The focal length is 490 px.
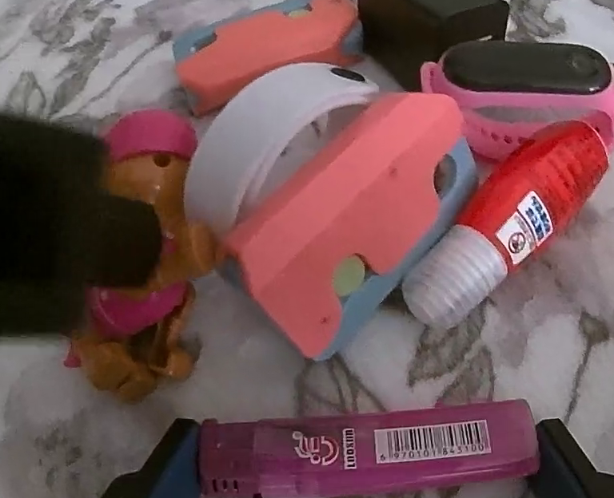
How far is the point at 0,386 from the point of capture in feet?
0.433

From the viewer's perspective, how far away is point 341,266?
0.109 meters

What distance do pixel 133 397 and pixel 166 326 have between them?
0.071ft

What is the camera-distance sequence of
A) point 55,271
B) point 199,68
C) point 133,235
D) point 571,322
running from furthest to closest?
point 199,68, point 571,322, point 133,235, point 55,271

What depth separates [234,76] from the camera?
162 millimetres

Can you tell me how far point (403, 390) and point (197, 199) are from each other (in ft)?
0.224

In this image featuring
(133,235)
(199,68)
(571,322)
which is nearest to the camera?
(133,235)

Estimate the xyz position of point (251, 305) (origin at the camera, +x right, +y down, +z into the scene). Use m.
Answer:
(-0.015, 0.015, 0.134)

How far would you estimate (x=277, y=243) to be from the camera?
10.0 cm

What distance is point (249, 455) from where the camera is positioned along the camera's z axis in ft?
0.336

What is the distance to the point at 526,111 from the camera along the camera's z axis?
0.393 feet

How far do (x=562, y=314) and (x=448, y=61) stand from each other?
0.074 metres

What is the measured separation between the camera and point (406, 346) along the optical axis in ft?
0.402

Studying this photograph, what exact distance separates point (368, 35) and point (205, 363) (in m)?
0.129

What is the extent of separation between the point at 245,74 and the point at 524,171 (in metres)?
0.098

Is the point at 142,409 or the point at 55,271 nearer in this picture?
the point at 55,271

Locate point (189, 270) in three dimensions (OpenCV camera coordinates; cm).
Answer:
(-2.7, 0.5, 11.1)

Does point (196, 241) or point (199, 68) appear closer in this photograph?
point (196, 241)

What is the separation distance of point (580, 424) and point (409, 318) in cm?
5.4

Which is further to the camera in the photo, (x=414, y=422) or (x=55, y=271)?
(x=414, y=422)

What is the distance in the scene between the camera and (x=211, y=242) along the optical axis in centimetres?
11.2

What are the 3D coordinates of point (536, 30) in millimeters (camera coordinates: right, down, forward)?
(95, -96, 180)

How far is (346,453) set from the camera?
0.100 m
